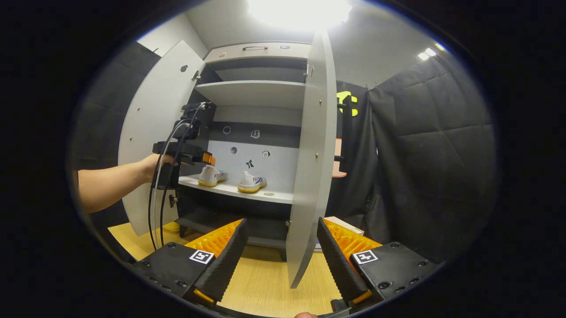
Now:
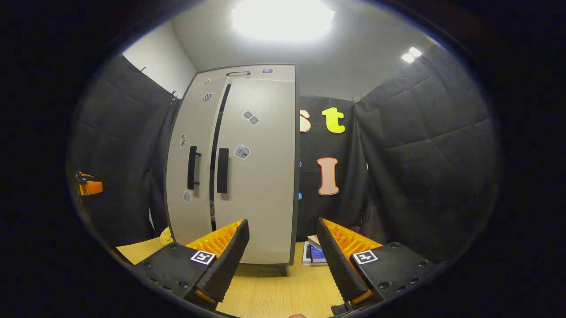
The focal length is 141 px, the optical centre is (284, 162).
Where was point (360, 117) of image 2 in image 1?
[373, 104]
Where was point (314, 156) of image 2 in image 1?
hidden
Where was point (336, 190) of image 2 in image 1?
[344, 173]
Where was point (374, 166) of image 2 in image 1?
[384, 153]
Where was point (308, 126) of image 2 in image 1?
hidden
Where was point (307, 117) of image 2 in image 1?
hidden
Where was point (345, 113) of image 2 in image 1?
[359, 98]
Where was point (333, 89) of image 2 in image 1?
[348, 74]
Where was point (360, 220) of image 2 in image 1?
[365, 208]
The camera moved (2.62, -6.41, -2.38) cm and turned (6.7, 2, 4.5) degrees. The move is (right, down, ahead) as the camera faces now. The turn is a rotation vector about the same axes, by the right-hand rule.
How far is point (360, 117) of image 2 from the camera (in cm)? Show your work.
Match in image 1: (373, 104)
Lens distortion: too large to triangulate
Depth ≈ 101.4 cm
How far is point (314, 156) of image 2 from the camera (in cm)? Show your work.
Match in image 1: hidden, so can't triangulate
Depth ≈ 103.8 cm
